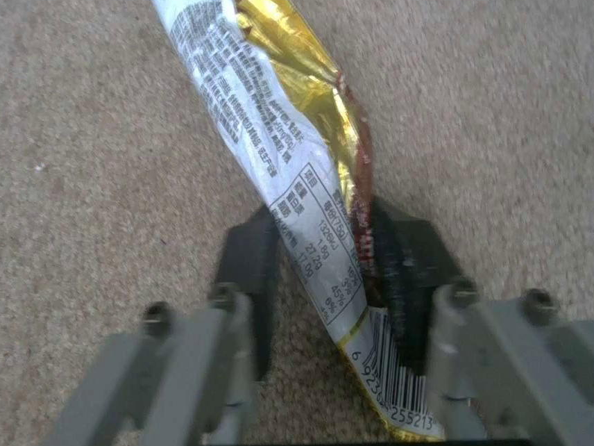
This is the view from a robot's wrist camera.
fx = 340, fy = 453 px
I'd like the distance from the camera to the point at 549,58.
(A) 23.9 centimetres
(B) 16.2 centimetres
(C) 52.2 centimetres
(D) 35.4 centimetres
B

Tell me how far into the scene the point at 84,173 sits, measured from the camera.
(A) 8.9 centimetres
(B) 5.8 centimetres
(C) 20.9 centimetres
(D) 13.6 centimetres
D

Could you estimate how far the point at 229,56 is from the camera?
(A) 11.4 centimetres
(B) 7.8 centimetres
A

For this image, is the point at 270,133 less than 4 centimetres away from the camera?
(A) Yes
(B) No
B

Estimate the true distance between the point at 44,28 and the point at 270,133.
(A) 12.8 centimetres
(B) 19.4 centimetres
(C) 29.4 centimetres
A

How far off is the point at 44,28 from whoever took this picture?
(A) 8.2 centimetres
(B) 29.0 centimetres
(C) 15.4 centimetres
C

